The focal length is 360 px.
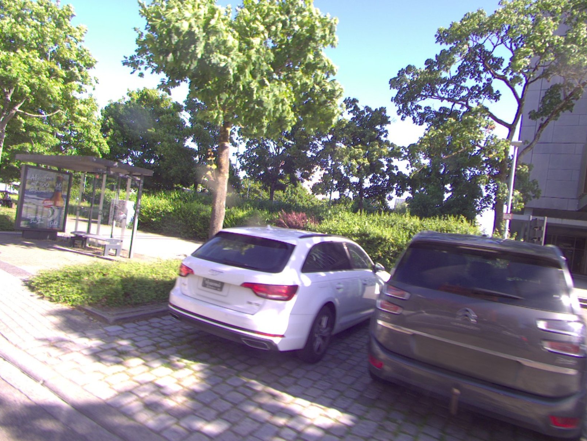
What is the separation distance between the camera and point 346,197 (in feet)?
66.4

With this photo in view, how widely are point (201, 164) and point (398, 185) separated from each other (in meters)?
14.7

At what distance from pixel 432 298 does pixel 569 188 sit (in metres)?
27.7

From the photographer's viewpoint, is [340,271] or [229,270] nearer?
[229,270]

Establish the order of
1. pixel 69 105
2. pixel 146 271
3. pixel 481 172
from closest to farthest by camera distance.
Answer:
1. pixel 146 271
2. pixel 69 105
3. pixel 481 172

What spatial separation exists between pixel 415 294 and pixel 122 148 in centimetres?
2961

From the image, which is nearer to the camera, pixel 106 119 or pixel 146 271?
pixel 146 271

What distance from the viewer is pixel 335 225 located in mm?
14662

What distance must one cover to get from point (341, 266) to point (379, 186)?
57.0ft

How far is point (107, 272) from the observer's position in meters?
5.56

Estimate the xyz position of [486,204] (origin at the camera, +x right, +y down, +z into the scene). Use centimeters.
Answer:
(1041, -85, 1936)

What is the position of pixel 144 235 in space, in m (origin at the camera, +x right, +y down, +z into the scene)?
(-7.39, 0.70, 18.05)

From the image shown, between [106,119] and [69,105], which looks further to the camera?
[106,119]

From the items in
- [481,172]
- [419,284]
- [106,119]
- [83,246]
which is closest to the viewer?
[419,284]

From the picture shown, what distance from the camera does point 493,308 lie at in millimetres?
2686

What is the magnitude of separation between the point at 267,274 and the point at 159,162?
94.3ft

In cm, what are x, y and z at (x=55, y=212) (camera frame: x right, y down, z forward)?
(-750, -25, 1154)

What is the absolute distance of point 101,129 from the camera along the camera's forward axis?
30.3 m

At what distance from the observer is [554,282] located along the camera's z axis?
9.04ft

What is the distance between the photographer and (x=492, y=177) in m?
16.8

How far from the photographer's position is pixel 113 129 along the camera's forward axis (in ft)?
93.6

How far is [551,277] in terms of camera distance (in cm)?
273

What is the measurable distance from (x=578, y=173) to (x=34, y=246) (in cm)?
2998
